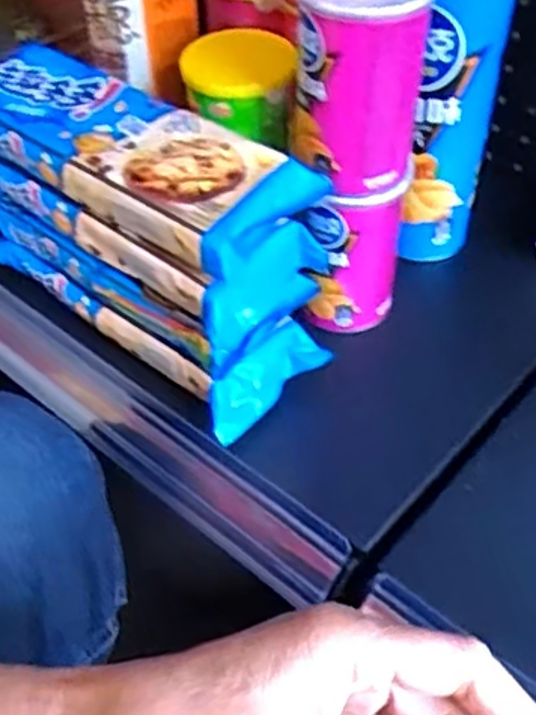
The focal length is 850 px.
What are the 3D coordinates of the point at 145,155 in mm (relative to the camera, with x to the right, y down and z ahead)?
(-66, -108, 450)

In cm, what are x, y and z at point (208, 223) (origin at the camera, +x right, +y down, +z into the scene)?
(-3.0, -6.7, 42.0)

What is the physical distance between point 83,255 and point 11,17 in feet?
0.759

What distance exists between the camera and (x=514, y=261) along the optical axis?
0.692 meters

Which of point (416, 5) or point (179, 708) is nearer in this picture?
point (179, 708)

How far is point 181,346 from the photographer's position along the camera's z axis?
0.494m

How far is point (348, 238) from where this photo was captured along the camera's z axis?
0.507 meters

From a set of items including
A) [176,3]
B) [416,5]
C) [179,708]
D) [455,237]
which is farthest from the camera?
[455,237]

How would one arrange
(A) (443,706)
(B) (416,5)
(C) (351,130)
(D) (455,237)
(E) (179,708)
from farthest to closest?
(D) (455,237) > (C) (351,130) > (B) (416,5) > (A) (443,706) > (E) (179,708)

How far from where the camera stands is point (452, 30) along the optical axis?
48.7cm

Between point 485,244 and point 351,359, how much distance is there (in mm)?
149

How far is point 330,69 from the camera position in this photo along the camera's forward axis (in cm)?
43.5

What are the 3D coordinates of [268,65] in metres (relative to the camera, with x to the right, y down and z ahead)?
(0.000, -0.174, 0.503)

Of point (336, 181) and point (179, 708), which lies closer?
point (179, 708)

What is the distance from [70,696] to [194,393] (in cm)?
26.4

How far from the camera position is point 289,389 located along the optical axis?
76.4cm

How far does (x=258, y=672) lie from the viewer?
261 millimetres

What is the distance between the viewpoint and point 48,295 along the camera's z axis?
0.564m

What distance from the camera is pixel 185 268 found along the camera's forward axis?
0.439m

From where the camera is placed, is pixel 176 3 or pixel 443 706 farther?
pixel 176 3

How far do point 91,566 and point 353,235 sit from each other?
240 millimetres

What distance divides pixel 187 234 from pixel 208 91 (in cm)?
12.3

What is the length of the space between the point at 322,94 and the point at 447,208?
0.172 m
